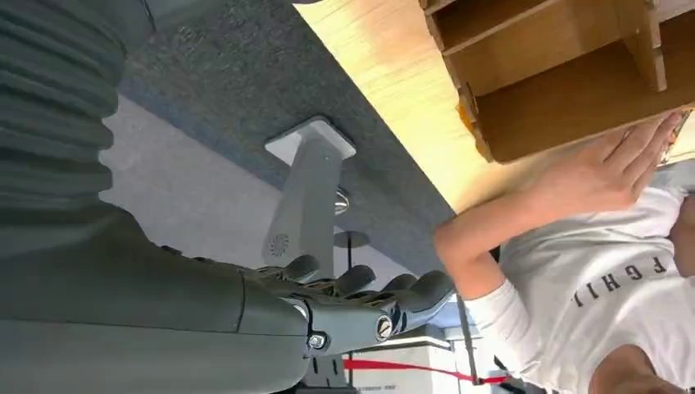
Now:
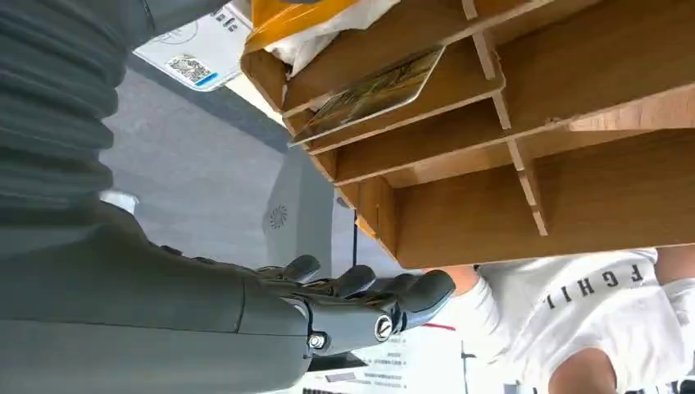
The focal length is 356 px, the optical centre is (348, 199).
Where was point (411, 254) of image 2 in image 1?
[508, 149]
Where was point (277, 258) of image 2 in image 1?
hidden
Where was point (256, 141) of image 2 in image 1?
[251, 176]
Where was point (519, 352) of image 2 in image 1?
[553, 355]
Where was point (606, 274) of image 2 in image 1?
[629, 268]
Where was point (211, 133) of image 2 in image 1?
[206, 168]
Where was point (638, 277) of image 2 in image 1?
[661, 269]
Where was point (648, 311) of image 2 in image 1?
[677, 304]
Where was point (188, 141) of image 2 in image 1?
[181, 178]
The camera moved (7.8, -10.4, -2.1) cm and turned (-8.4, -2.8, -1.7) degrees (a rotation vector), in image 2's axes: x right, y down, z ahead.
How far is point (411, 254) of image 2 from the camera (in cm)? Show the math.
Same point in image 1: (508, 149)
Lens distortion: small
With the camera's turn undone = (508, 149) rotated by (8.4, 2.8, 1.7) degrees = (537, 98)
Shift in y = 98 − 254 = -156 px
Pixels from centre = 98 − 199 = -101 px
Depth = (focal length × move down − pixels from centre × move ahead) ÷ shift = (356 × (-10.4) − (-101) × (-2.1)) ÷ (-156) = (-3702.4 − 212.1) ÷ (-156) = -3914.5 ÷ (-156) = 25.1 cm
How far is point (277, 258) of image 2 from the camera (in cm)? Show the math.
Same point in image 1: hidden, so can't triangulate
Estimated depth ≈ 132.1 cm
